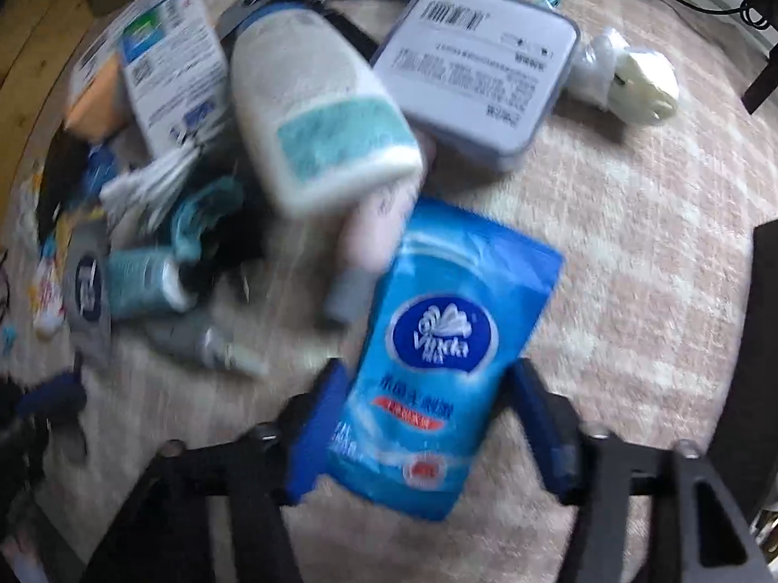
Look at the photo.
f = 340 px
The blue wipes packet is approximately 6 cm in width.
